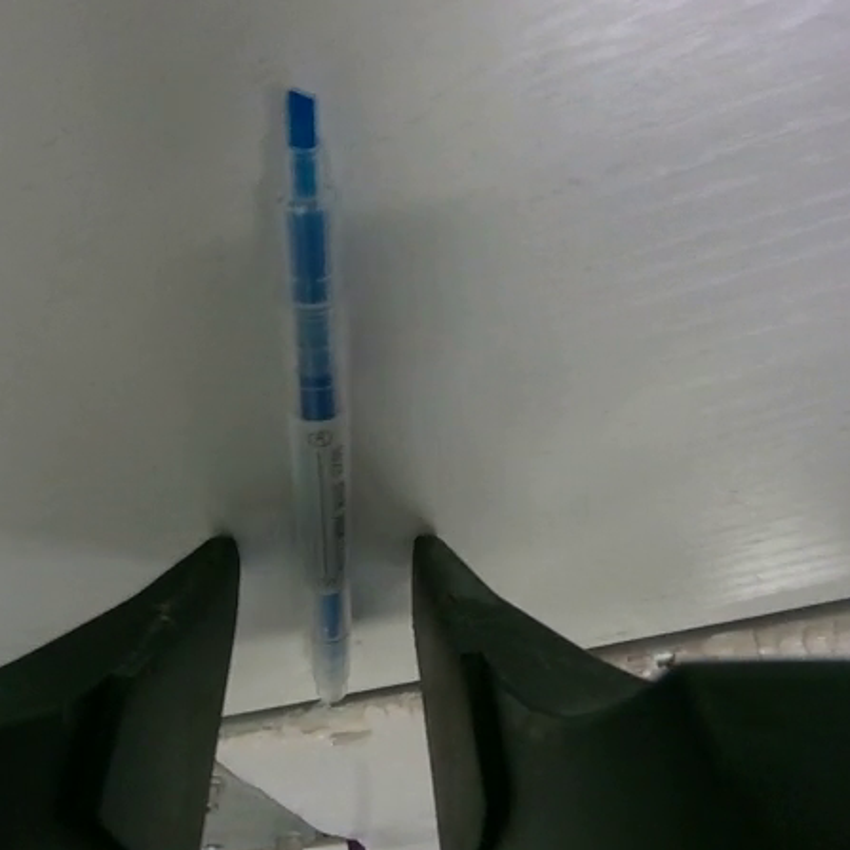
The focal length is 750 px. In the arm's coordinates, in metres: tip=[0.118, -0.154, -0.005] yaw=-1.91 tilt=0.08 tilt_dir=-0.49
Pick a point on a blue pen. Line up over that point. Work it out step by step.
Blue pen: pixel (318, 371)
Where the gripper would land: (322, 547)
Gap right in the image: about 0.001 m
Gap up in the image: about 0.050 m
Image right, in the arm's axes = (cos(yaw), sin(yaw)) = (cos(-1.91), sin(-1.91)) = (-0.333, -0.943)
Image up, in the arm's axes = (-sin(yaw), cos(yaw)) = (0.943, -0.333)
Move = gap right * image right + gap up * image up = 0.001 * (-0.333, -0.943) + 0.050 * (0.943, -0.333) = (0.047, -0.018) m
Goal = tip + move = (0.118, -0.154) + (0.047, -0.018) = (0.165, -0.172) m
Distance to move = sqrt(0.047^2 + (-0.018)^2) = 0.050 m
Lined up already (within 0.02 m)? 0.050 >= 0.02, so no
